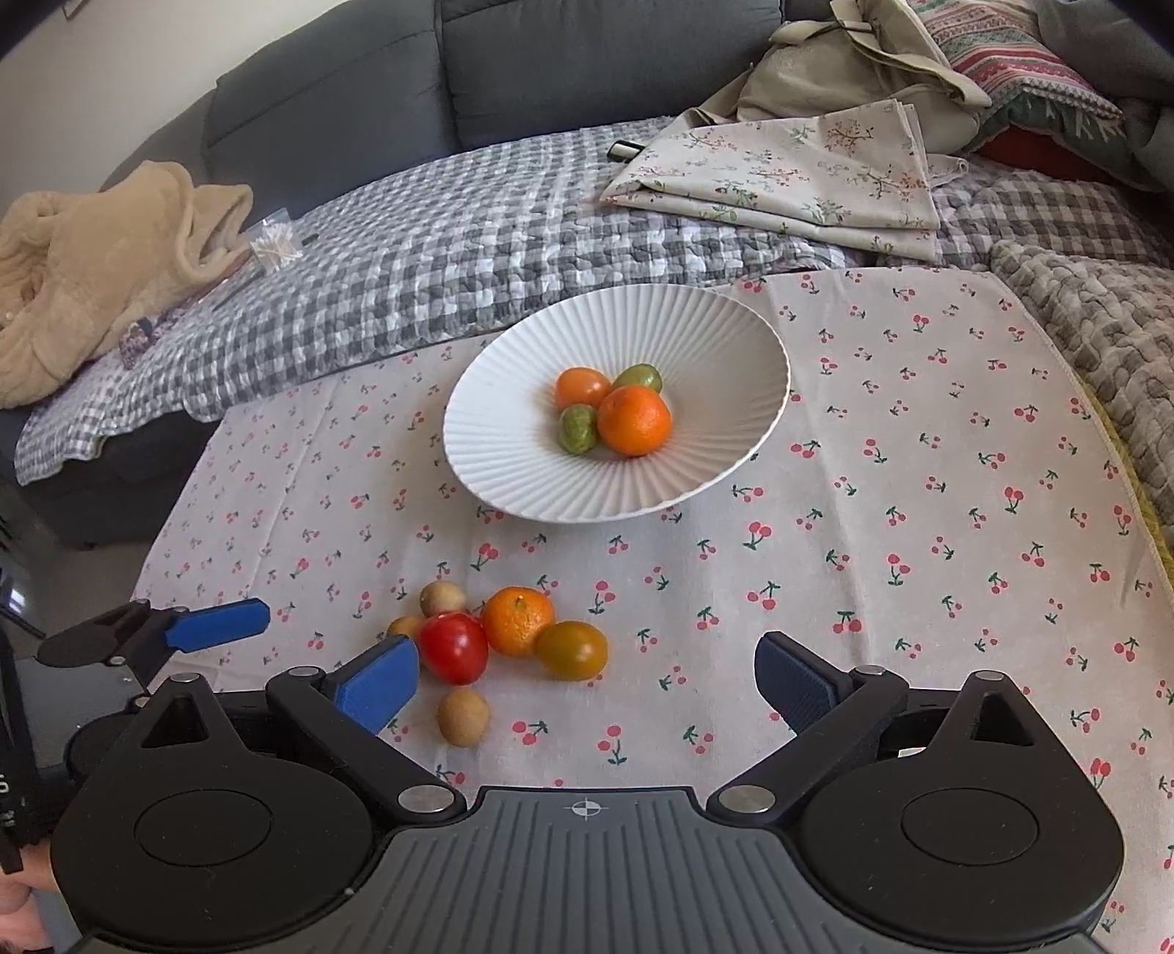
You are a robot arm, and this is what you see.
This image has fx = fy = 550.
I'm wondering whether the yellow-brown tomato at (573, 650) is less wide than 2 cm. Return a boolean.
false
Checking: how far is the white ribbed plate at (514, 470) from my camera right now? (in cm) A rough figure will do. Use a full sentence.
The camera sees the white ribbed plate at (514, 470) at a depth of 32 cm.
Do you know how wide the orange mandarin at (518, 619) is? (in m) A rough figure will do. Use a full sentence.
The breadth of the orange mandarin at (518, 619) is about 0.03 m.
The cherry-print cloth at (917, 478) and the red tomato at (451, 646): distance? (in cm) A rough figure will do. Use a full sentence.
The 3D distance between the cherry-print cloth at (917, 478) and the red tomato at (451, 646) comes to 27 cm.
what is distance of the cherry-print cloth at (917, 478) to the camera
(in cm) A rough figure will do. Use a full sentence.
The cherry-print cloth at (917, 478) is at a depth of 27 cm.
